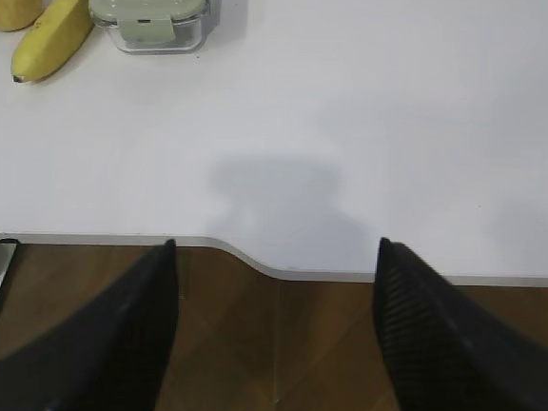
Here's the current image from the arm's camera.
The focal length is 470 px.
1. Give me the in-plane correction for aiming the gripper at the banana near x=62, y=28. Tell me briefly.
Go 18.7 cm to the left and 1.9 cm up.
